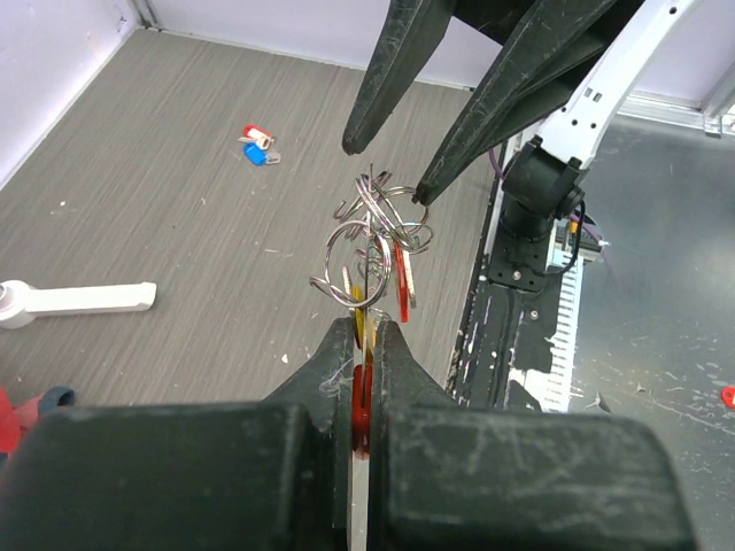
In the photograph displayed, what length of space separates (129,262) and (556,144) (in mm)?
551

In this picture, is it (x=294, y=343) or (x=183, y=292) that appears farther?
(x=183, y=292)

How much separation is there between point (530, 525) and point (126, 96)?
895mm

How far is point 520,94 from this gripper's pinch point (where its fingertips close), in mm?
90

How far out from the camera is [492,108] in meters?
0.130

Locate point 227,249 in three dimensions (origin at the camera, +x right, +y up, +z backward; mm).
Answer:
(-190, 38, -611)

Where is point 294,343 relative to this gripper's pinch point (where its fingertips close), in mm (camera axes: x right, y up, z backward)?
(-87, -63, -398)

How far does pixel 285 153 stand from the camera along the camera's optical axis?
0.686 metres

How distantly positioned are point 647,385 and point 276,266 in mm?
471

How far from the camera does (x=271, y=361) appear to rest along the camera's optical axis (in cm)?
53.8

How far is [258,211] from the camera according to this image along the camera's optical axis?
0.638 meters

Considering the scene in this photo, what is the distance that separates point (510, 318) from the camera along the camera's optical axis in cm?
55.4

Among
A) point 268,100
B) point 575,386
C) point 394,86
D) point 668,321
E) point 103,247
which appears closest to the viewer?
point 394,86

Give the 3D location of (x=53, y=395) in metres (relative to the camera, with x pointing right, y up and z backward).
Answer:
(-0.338, -0.127, -0.478)

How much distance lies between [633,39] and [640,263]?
0.949 feet

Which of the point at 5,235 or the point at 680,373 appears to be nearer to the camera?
the point at 680,373

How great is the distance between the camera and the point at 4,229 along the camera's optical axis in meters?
0.634

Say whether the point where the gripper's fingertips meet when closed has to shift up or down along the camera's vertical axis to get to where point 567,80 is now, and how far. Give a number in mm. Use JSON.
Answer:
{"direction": "up", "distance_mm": 90}

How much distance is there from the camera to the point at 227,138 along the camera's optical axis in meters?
0.704

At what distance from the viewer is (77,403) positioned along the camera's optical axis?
0.519 metres

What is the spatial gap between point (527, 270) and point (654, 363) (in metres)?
0.179

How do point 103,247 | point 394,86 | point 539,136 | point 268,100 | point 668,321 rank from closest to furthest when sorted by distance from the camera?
point 394,86 → point 539,136 → point 668,321 → point 103,247 → point 268,100

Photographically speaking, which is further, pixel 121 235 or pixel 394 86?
pixel 121 235

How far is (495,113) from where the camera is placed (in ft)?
0.430

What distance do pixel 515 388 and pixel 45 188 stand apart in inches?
28.25

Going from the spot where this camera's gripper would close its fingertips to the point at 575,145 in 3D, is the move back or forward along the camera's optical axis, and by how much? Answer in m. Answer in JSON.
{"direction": "forward", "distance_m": 0.312}

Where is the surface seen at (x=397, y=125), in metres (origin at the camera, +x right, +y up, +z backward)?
(0.048, 0.239, -0.708)
